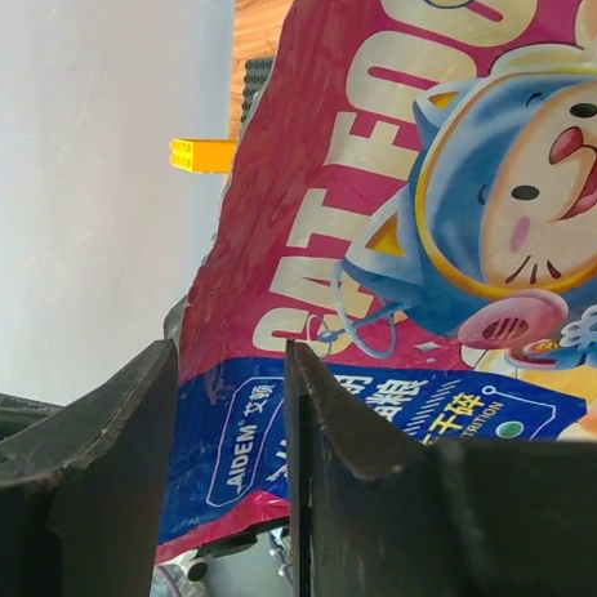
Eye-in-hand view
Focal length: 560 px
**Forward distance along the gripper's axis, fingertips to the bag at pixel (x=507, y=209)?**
About 1.5 in.

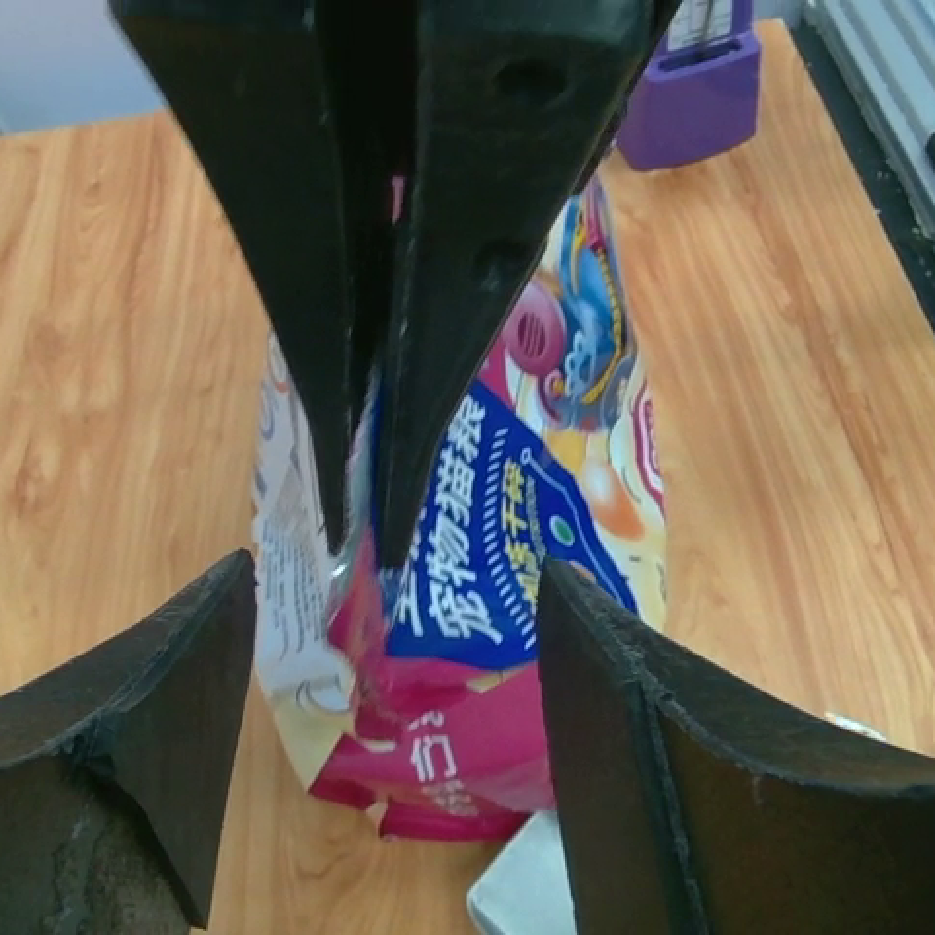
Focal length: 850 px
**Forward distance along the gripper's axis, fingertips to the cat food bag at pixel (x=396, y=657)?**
About 0.5 in.

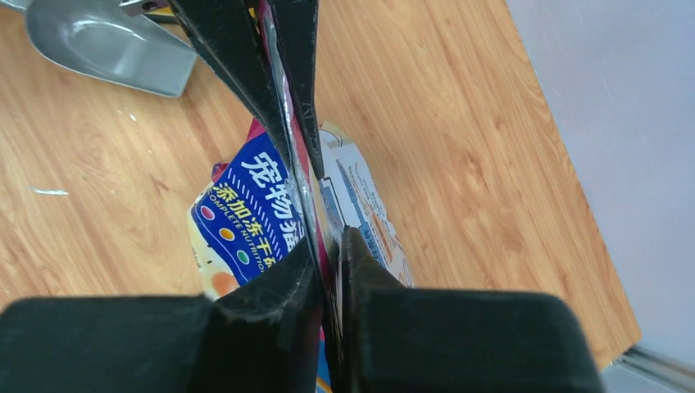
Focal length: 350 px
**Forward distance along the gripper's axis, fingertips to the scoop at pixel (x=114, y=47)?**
About 10.2 in.

